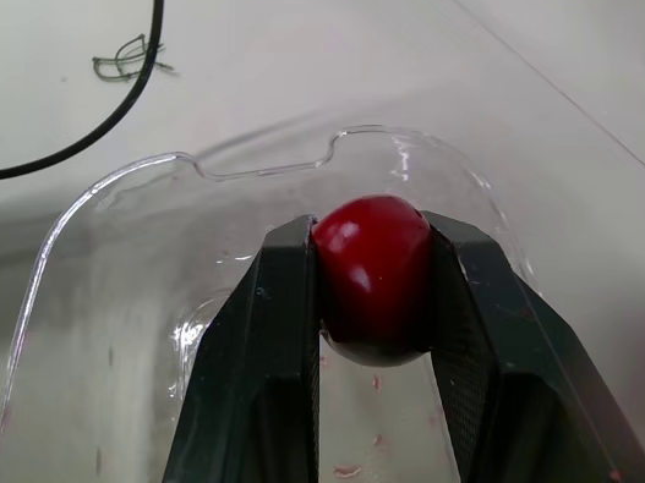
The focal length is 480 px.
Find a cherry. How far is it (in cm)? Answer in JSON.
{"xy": [372, 276], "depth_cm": 7.8}
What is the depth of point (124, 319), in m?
0.22
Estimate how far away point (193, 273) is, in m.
0.23
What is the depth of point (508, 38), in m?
0.33
